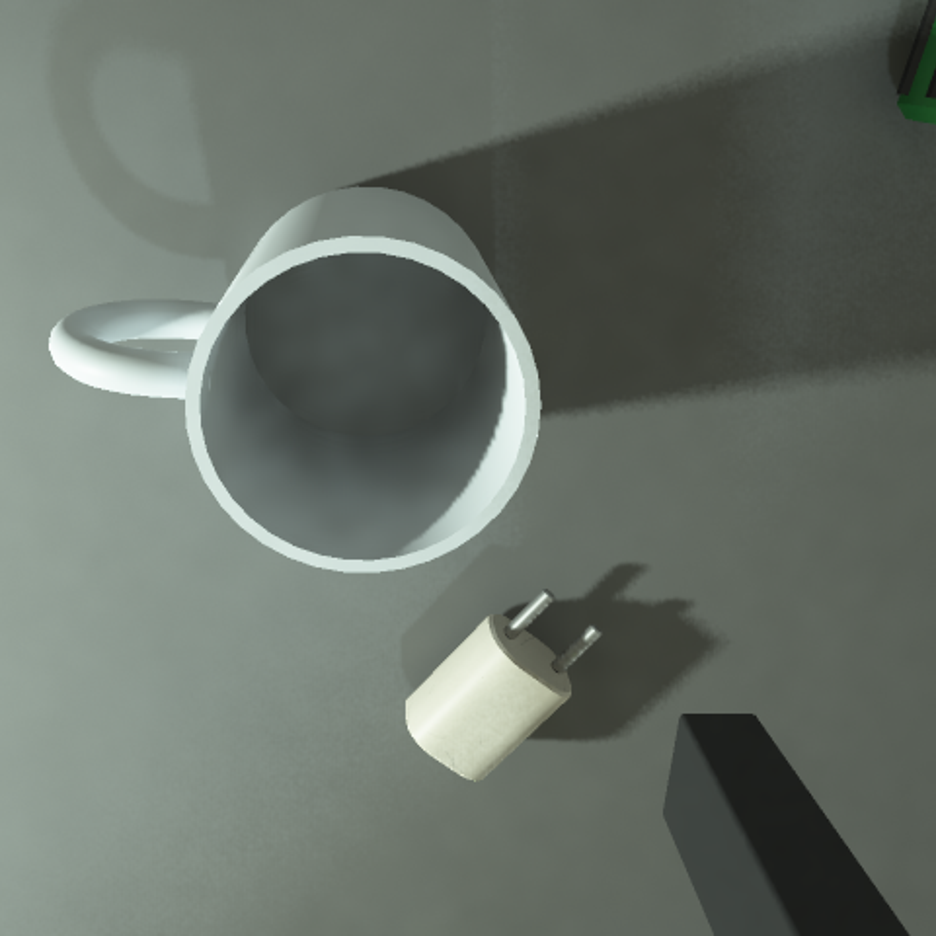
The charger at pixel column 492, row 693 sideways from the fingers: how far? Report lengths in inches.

1.9 in to the right

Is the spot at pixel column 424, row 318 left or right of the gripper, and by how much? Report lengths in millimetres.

28 mm to the right

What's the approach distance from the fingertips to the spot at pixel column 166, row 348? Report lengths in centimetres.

18.1 cm

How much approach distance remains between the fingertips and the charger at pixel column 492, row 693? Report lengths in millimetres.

153 mm

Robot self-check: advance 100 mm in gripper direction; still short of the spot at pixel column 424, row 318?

yes

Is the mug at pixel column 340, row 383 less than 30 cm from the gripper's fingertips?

yes

